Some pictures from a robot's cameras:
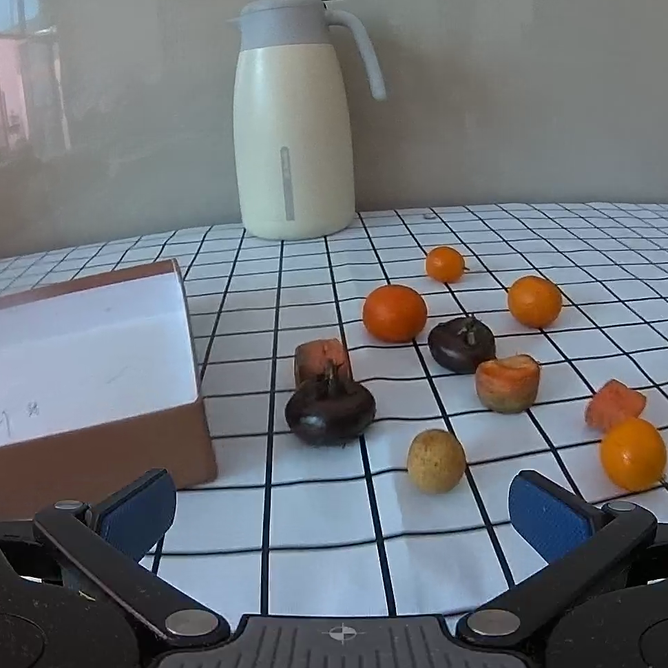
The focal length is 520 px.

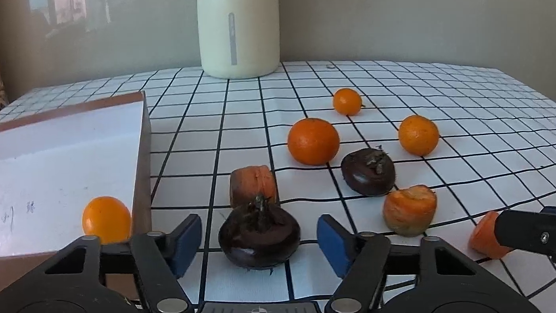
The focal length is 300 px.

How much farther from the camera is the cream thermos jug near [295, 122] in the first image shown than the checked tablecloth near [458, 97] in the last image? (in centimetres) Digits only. 11.3
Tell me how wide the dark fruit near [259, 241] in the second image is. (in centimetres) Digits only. 4.0
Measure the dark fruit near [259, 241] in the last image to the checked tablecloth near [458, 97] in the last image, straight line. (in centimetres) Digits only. 40.4
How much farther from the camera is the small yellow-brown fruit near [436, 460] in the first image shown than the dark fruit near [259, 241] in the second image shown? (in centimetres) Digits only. 6.3
